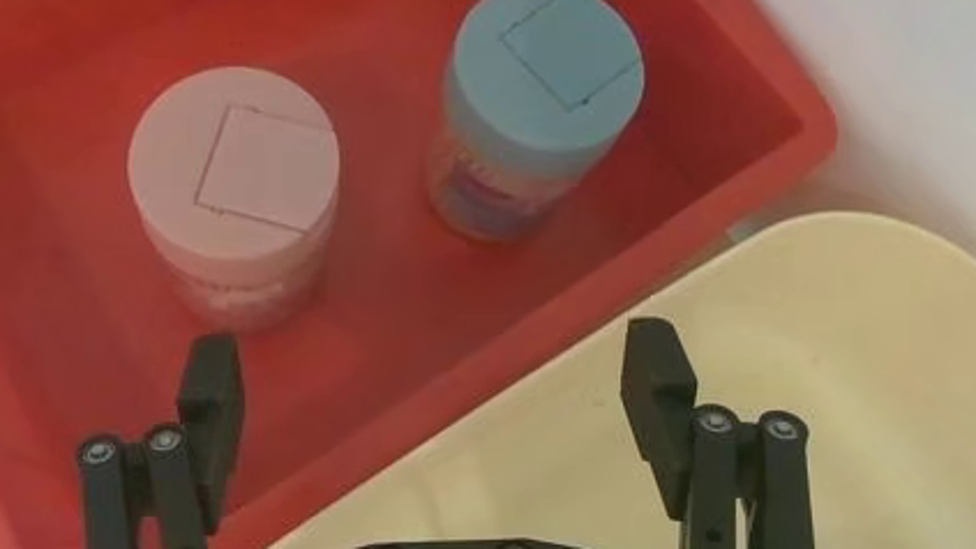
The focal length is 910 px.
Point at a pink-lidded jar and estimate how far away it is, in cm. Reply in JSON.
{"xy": [236, 151], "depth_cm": 21.1}
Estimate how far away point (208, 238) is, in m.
0.204
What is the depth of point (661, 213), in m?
0.295
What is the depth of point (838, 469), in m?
0.279
